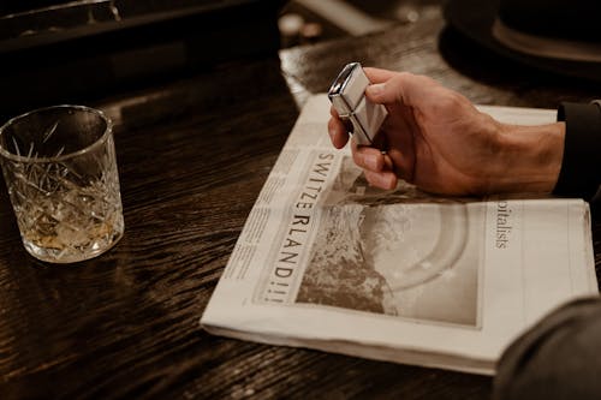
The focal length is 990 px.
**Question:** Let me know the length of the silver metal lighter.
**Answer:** 53 millimeters.

